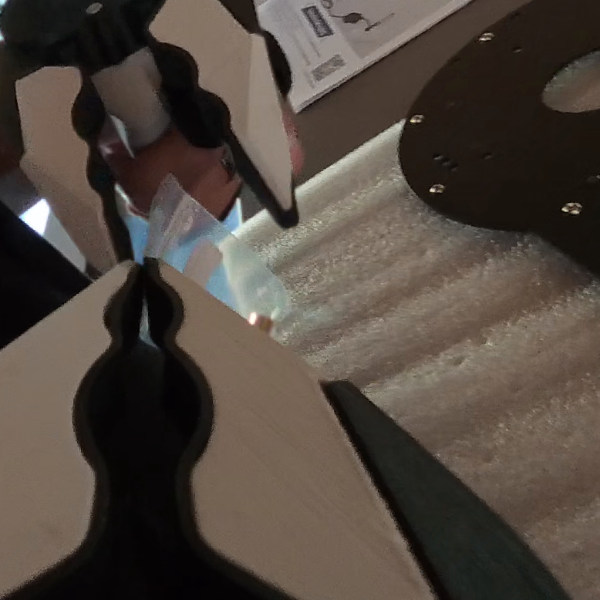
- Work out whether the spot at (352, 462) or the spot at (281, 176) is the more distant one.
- That would be the spot at (281, 176).
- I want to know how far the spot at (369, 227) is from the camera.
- Maybe 31.0 cm.
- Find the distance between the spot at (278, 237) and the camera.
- 33.9 cm from the camera.
